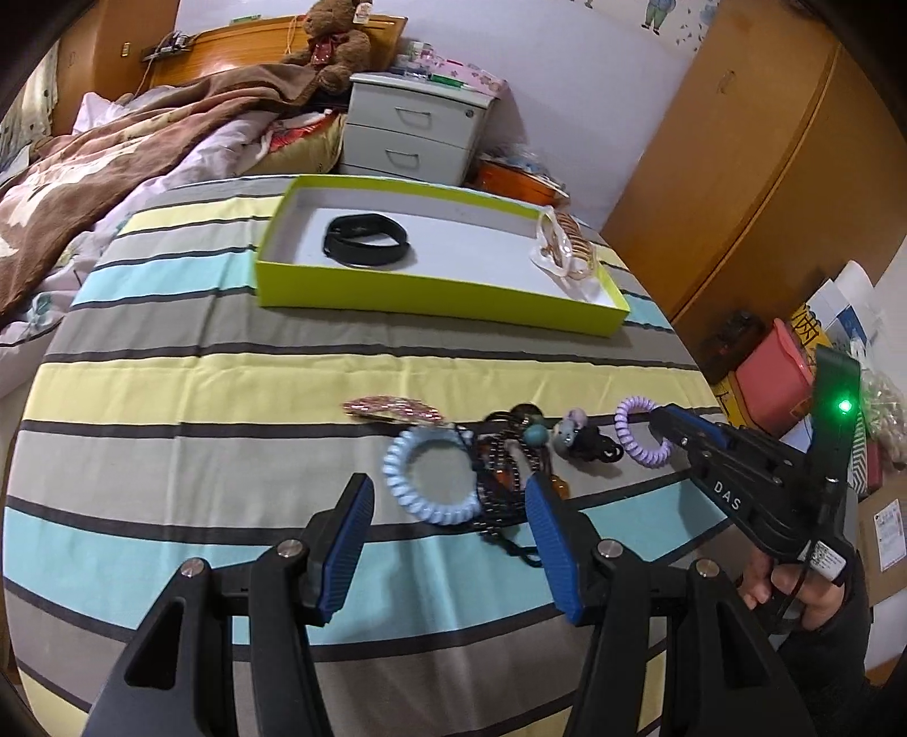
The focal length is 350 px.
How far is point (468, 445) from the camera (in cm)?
16.6
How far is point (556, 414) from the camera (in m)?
0.209
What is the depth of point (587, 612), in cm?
6.2
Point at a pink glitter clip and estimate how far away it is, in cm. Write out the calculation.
Pixel: (404, 410)
Edge pixels: (346, 401), (443, 416)
Apparent size = √((443 − 346)² + (416 − 401)²) = 98 px
True size ≈ 5.0 cm
Depth = focal length × true size ÷ apparent size = 350 × 5.0 ÷ 98 = 17.9 cm
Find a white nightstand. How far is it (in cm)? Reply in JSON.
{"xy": [414, 128], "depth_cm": 77.5}
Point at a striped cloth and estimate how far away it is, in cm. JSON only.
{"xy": [184, 426], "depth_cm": 13.7}
